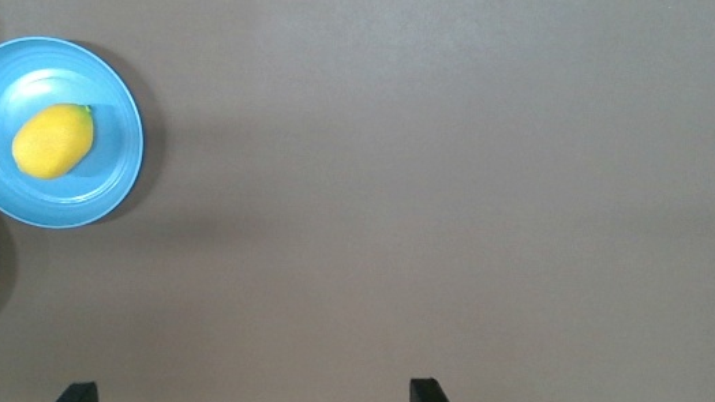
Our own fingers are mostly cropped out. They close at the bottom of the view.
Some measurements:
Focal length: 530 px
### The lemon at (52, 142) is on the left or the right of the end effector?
left

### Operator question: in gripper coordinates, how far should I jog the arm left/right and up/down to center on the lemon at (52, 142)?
left: 217 mm / up: 71 mm

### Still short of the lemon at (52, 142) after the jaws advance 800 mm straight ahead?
no

